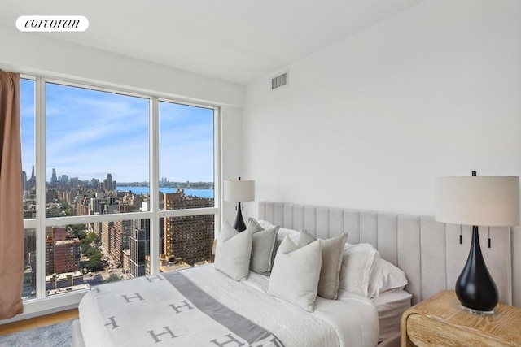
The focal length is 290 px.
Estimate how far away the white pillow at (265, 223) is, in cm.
319.5
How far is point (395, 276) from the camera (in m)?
2.264
